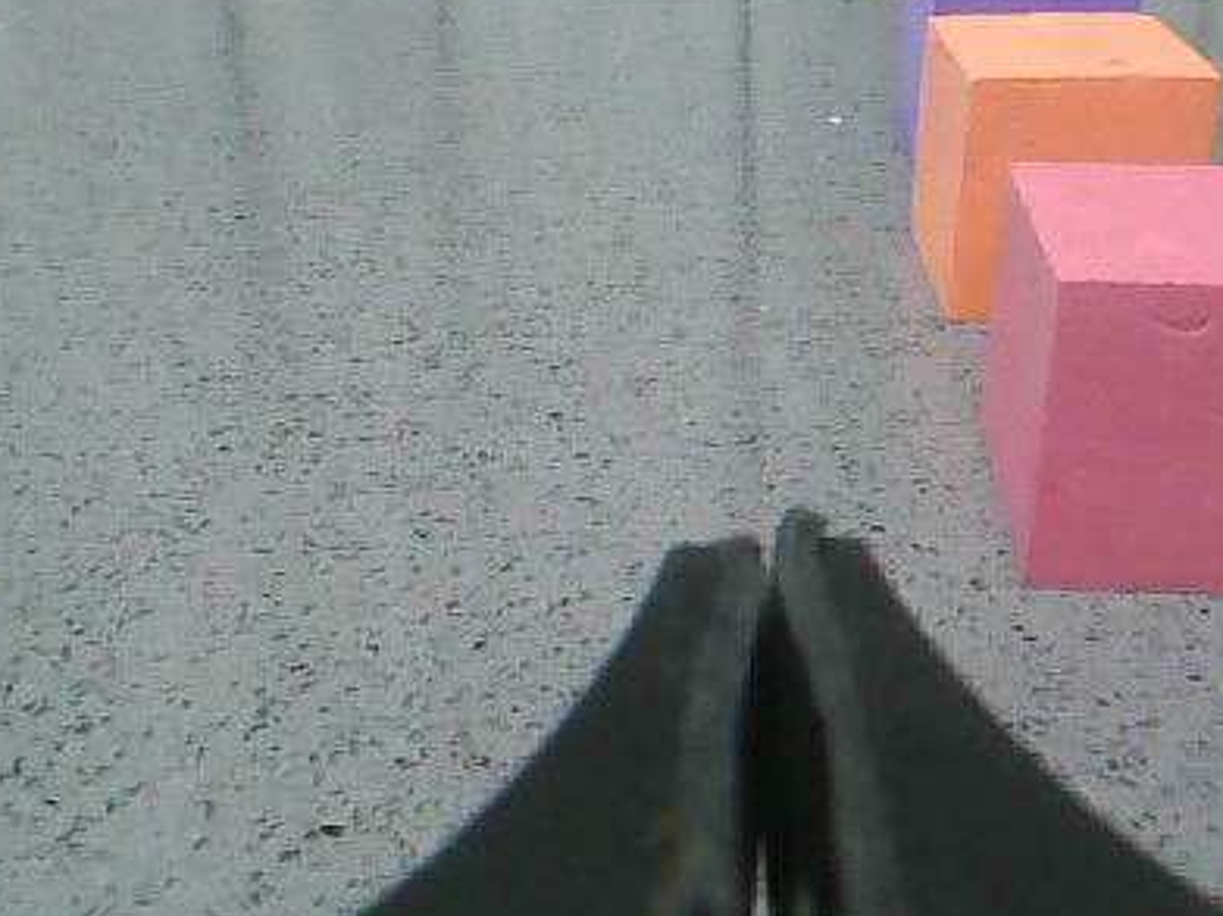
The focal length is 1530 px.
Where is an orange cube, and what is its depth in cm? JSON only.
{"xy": [1027, 89], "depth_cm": 35.2}
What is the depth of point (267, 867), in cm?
20.9
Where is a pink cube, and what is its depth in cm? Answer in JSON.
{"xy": [1202, 339], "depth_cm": 25.1}
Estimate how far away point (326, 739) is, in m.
0.233
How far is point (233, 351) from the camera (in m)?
0.351
